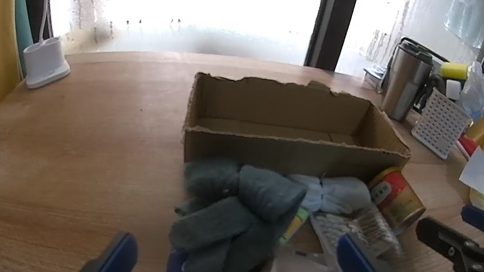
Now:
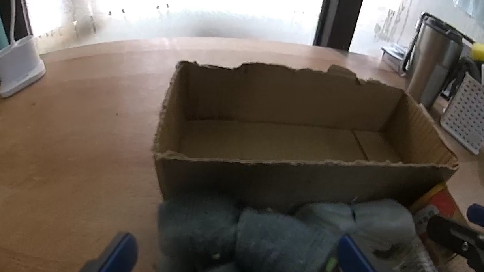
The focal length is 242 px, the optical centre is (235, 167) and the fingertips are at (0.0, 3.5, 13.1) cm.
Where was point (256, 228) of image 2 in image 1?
[252, 174]
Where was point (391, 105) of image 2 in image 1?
[361, 114]
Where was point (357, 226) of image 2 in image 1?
[324, 190]
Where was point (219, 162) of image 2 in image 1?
[230, 135]
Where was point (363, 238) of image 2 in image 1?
[329, 201]
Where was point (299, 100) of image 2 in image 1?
[285, 106]
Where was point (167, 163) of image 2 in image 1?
[195, 134]
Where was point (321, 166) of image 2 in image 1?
[295, 143]
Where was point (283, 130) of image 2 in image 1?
[273, 129]
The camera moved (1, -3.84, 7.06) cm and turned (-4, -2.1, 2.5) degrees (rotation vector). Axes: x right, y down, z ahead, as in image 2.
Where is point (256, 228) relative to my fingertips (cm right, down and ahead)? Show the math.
Same point in image 1: (252, 174)
Lens distortion: small
With the camera's turn undone = (252, 174) rotated by (4, 2.1, -2.5) degrees = (261, 156)
Disparity in y = 156 - 228 = -72 px
Pixels from centre = 156 - 167 = -11 px
Depth = (focal length × move down - pixels from centre × move ahead) / disparity = (242 × (-3.84) - (-11) × 7.06) / (-72) = (-929.28 - (-77.66)) / (-72) = -851.62 / (-72) = 11.8 cm
Right of the camera = (x - centre x) × depth / focal length = (256 - 235) × 11.8 / 242 = 1.0 cm
Down from the camera = (y - centre y) × depth / focal length = (228 - 167) × 11.8 / 242 = 3.0 cm
From the fingertips = (right, down, depth) - fingertips = (1.0, 3.0, 11.8) - (0.0, 3.5, 13.1) = (1.0, -0.5, -1.3) cm
Would the fingertips close on that exact spot? yes
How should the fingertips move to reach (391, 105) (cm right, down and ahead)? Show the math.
Same point in image 1: (361, 114)
Lens distortion: too large to triangulate
Estimated depth ≈ 24.2 cm
Right of the camera ≈ 18.9 cm
Down from the camera ≈ -7.5 cm
From the fingertips = (right, down, depth) - fingertips = (18.9, -7.5, 24.2) - (0.0, 3.5, 13.1) = (18.9, -11.0, 11.1) cm
Would the fingertips close on that exact spot? no
